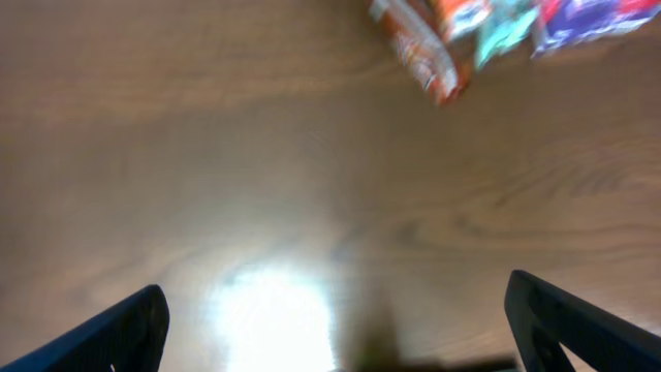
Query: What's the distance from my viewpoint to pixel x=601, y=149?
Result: It's about 445 mm away.
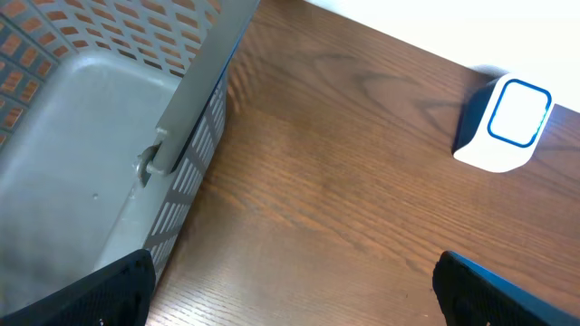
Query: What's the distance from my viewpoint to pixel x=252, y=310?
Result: It's about 389 mm away.
